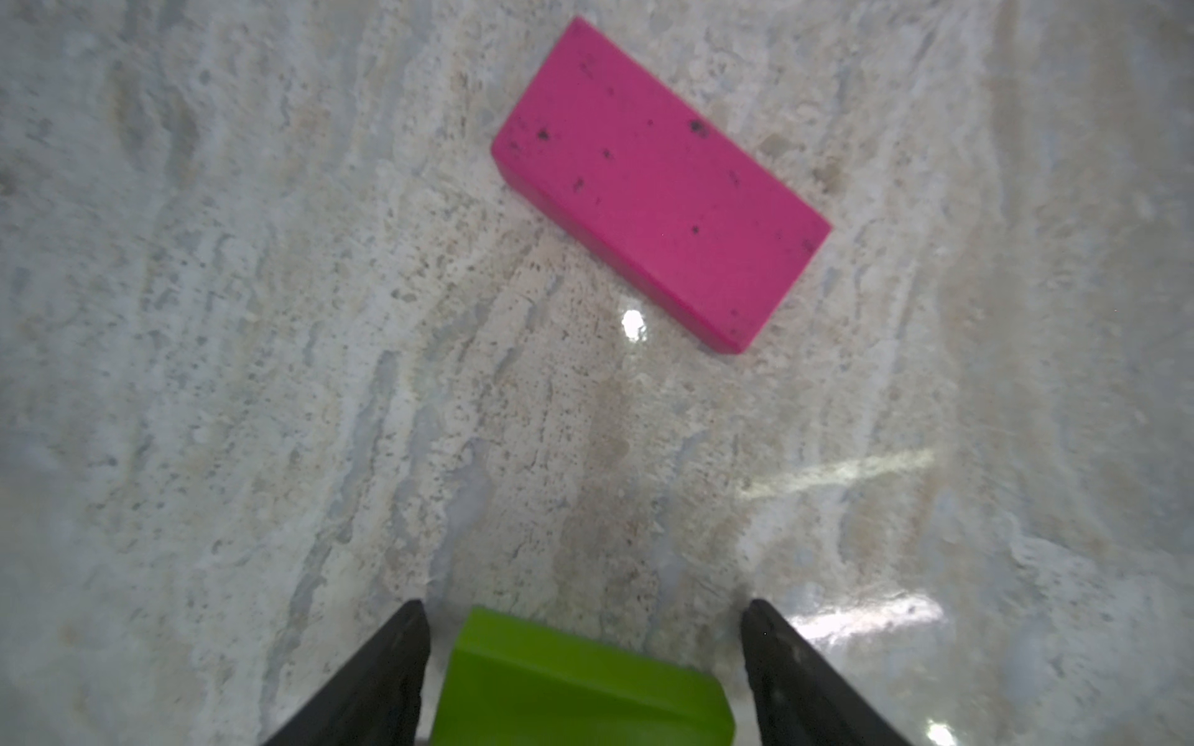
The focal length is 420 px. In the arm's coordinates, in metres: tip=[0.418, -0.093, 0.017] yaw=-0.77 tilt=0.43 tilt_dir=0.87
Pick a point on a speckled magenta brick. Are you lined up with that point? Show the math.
Speckled magenta brick: at (603, 148)
Spot straight below the gripper: (588, 610)
Gap right in the picture ≈ 0.004 m
Gap up in the picture ≈ 0.091 m
Picture right, in the arm's axes = (cos(yaw), sin(yaw)) = (cos(-0.77), sin(-0.77)) = (0.718, -0.696)
Picture up, in the arm's axes = (-sin(yaw), cos(yaw)) = (0.696, 0.718)
Move = gap right * picture right + gap up * picture up = 0.004 * (0.718, -0.696) + 0.091 * (0.696, 0.718) = (0.066, 0.063) m
New position = tip + move = (0.418, -0.093) + (0.066, 0.063) = (0.484, -0.030) m
Distance to move = sqrt(0.066^2 + 0.063^2) = 0.091 m
Lined up (within 0.02 m)? 0.091 >= 0.02, so no
